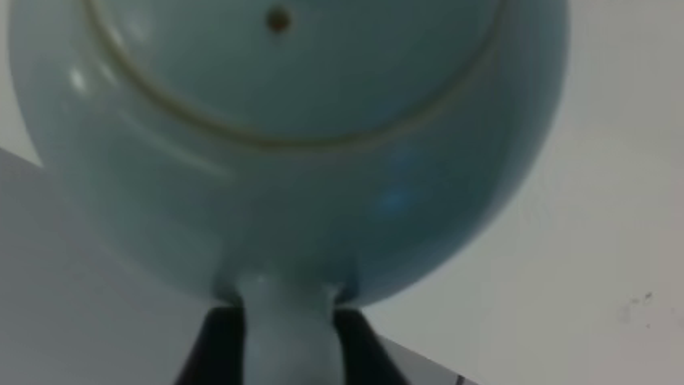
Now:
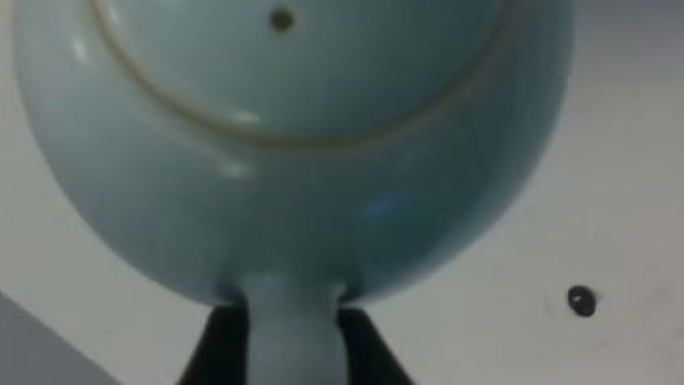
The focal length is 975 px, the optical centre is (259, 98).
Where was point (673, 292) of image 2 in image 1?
out of view
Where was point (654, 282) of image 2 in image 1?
out of view
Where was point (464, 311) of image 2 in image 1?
[619, 166]
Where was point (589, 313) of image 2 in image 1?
out of view
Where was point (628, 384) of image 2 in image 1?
out of view
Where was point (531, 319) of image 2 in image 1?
out of view
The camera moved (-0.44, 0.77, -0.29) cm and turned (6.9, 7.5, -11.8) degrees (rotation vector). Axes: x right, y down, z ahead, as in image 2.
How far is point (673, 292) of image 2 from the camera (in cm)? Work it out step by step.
In image 1: out of view, so can't triangulate
Depth by eye ≈ 26.4 cm
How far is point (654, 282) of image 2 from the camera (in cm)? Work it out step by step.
In image 1: out of view, so can't triangulate
Depth by eye ≈ 26.5 cm
